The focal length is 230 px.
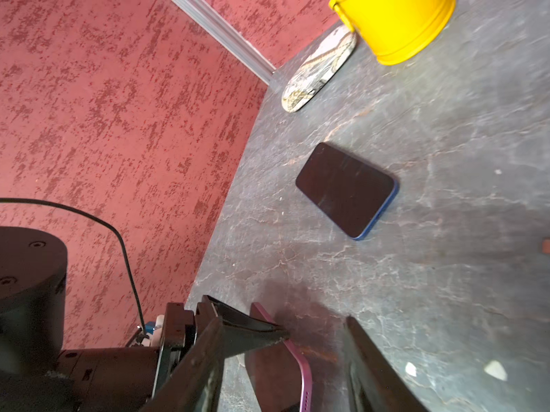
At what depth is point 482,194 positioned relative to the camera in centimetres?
16.8

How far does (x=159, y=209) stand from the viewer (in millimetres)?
539

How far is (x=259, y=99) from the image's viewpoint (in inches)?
26.84

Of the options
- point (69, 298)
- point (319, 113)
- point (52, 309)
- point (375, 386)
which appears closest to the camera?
point (375, 386)

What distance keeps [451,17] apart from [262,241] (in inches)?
13.80

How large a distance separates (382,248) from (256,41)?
2.009 ft

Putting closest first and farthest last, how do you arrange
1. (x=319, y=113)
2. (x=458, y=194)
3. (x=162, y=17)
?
(x=458, y=194) → (x=319, y=113) → (x=162, y=17)

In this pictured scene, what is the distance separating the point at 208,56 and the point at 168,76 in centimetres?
12.1

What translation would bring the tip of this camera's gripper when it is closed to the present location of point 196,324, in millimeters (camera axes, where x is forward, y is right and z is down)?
(71, -58, 30)

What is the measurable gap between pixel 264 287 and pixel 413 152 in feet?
0.785

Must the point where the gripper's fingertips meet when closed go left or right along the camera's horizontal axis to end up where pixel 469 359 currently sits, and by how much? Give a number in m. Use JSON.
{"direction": "right", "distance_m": 0.119}

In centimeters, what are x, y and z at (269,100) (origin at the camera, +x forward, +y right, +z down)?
(58.8, -1.3, -25.3)

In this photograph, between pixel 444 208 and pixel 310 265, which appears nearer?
pixel 444 208

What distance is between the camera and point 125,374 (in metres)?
0.147

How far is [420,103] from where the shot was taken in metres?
0.237

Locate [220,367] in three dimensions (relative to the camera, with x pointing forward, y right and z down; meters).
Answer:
(0.098, -0.022, 0.062)

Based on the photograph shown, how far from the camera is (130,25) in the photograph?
498 millimetres

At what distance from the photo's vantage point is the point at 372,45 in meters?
0.280

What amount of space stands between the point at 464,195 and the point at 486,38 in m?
0.148

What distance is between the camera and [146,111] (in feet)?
1.704

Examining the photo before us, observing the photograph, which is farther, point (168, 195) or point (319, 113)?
point (168, 195)

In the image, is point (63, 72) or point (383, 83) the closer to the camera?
point (383, 83)

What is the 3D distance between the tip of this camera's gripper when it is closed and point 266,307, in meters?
0.226

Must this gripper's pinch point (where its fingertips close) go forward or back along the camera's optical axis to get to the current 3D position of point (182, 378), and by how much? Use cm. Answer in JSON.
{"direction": "back", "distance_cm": 3.0}

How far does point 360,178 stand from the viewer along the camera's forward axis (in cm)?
25.3

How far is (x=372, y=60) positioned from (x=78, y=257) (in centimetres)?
61.2

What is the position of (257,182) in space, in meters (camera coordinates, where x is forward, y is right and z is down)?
(0.470, -0.036, -0.045)
